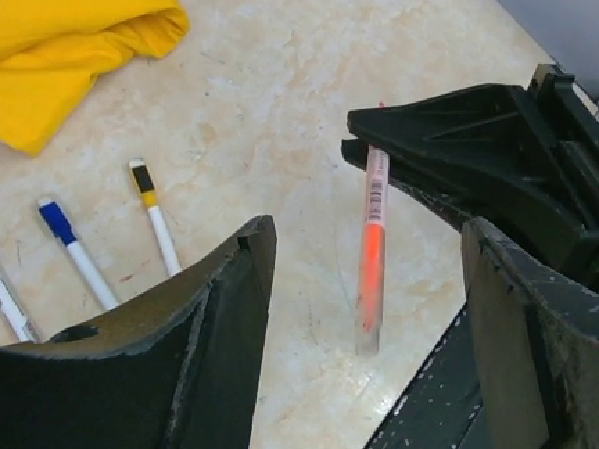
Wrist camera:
Q: Is the separation between the orange pen at (370, 275) and the tool tip below 7 centimeters? True or false?
A: True
Q: How far are the gripper fingertips from the blue pen at (60, 226)?
A: 32.5 centimeters
